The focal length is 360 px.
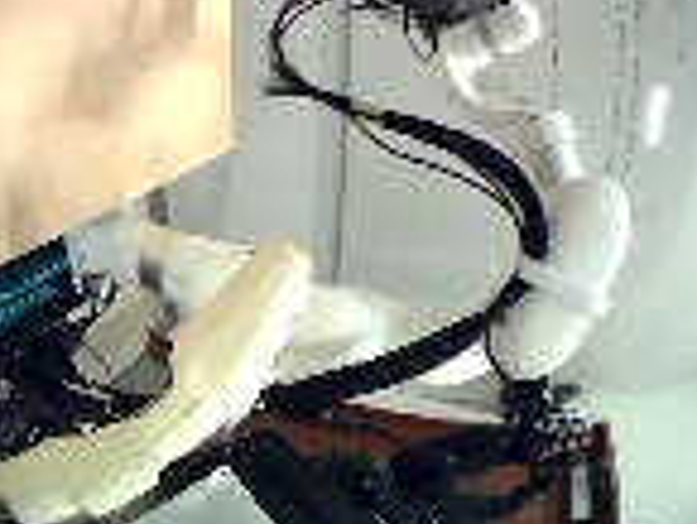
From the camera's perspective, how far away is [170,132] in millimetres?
545

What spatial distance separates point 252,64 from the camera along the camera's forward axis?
1.093 m

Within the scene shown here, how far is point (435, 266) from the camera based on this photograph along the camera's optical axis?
1.356m

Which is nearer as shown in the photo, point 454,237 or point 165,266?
point 165,266

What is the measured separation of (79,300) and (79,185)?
0.688 ft

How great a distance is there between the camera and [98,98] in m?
0.373

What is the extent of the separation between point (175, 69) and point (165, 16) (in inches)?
3.76

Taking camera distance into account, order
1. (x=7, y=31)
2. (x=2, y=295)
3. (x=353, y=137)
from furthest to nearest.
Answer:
(x=353, y=137)
(x=2, y=295)
(x=7, y=31)

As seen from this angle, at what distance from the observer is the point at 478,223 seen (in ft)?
4.078

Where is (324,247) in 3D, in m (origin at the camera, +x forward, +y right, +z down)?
(1.403, -0.087, -0.052)

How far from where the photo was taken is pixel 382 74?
1031mm

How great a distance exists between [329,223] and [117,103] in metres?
0.974

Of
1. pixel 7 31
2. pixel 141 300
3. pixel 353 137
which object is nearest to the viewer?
pixel 7 31

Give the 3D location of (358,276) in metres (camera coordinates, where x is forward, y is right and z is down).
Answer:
(1.440, 0.036, 0.054)

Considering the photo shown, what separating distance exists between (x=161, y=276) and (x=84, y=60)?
0.300 m

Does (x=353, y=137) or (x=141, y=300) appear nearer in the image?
(x=353, y=137)

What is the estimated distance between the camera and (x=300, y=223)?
4.520 feet

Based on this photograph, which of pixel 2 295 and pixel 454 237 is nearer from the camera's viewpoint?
pixel 2 295

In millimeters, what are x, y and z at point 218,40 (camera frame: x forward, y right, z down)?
(597, -253, -424)

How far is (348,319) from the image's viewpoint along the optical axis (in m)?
0.395

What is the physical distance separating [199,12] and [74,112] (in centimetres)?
33.4

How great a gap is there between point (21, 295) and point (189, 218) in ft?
3.802

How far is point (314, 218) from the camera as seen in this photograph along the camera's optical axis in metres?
1.352
